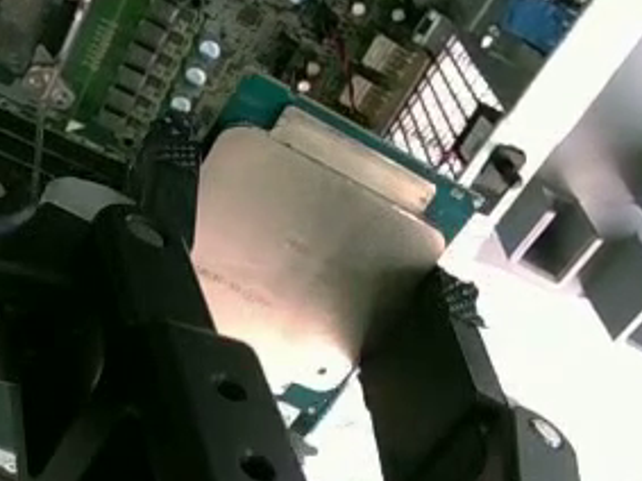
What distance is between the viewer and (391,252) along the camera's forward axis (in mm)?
152

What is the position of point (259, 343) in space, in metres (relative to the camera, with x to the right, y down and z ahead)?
(-0.011, 0.018, 0.153)

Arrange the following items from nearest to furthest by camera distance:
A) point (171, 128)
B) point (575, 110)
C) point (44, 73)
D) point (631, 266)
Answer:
point (171, 128) → point (575, 110) → point (44, 73) → point (631, 266)

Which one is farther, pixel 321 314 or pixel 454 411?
pixel 321 314

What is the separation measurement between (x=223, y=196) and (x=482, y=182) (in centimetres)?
11.3

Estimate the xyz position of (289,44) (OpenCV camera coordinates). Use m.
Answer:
(-0.013, -0.078, 0.367)

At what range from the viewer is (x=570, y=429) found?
0.509 metres

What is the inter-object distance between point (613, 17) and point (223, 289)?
0.413 feet

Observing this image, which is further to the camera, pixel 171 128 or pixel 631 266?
pixel 631 266

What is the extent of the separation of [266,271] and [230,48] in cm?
23.7

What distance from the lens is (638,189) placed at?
432 mm

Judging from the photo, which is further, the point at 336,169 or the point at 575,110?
the point at 575,110

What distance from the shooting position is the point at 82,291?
10.4 cm

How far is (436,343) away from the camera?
5.55 inches

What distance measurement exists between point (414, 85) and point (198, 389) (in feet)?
0.912

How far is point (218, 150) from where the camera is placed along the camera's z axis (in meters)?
0.141

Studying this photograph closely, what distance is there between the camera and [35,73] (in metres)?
0.362

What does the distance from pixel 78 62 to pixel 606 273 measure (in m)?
0.266

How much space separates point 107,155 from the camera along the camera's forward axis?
38.6 centimetres

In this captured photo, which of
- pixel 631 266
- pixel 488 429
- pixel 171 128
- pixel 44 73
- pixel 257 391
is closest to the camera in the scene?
pixel 257 391

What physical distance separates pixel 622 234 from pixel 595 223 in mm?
15

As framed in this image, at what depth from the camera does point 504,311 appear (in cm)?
46.8

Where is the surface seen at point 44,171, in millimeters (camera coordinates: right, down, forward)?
(-120, -30, 384)
